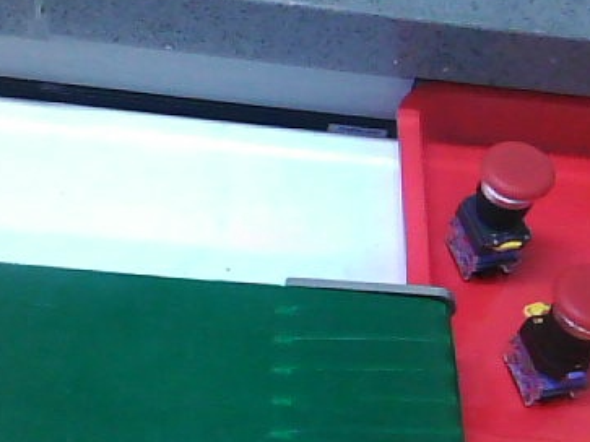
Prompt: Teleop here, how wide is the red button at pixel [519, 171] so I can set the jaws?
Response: 36 mm

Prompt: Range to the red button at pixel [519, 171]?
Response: 405 mm

